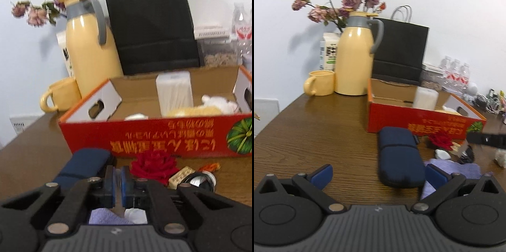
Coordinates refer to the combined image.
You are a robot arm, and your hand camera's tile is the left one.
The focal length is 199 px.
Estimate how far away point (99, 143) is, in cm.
30.7
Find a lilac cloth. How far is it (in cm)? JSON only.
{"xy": [104, 219], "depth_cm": 16.4}
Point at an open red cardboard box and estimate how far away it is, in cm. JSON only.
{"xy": [170, 142], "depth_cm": 26.1}
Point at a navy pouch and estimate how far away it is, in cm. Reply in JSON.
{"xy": [85, 163], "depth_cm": 27.2}
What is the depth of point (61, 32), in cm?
60.7
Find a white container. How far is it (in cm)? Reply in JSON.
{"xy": [174, 94], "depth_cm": 34.9}
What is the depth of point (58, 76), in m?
0.90
